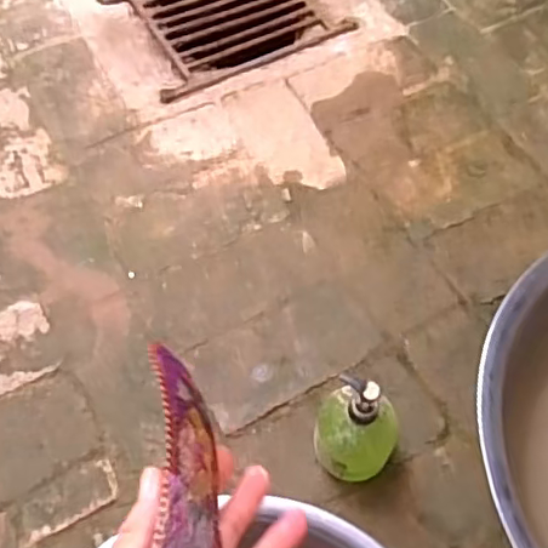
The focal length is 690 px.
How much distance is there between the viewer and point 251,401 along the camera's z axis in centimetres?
80.5

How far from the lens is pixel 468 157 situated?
1.01 m

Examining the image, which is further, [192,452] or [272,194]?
[272,194]

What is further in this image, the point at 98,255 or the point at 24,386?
the point at 98,255

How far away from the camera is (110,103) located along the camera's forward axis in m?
1.02

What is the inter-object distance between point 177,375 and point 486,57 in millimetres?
916

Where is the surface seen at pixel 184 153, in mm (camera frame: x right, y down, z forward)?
(-127, -171, 981)

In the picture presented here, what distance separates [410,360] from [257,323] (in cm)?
19.1

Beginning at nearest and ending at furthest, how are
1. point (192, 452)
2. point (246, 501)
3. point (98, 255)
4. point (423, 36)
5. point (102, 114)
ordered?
1. point (192, 452)
2. point (246, 501)
3. point (98, 255)
4. point (102, 114)
5. point (423, 36)

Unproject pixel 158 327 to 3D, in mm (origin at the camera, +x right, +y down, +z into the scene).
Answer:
(-142, 66, 849)

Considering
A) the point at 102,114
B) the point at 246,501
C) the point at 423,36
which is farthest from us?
the point at 423,36

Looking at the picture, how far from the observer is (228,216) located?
934mm

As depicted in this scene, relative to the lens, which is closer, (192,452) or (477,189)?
(192,452)

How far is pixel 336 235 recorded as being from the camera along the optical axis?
929 millimetres

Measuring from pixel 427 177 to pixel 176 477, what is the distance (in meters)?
0.74

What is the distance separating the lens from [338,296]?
0.88 metres

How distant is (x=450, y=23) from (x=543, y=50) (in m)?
0.15

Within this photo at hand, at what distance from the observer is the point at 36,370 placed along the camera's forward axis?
81.2 cm

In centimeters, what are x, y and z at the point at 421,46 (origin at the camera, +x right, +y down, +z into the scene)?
(23.3, -36.0, 110.4)

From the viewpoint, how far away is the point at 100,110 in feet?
3.32

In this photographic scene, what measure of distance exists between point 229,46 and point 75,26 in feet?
0.81

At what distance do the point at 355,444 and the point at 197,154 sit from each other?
1.583ft

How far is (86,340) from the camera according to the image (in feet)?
2.74
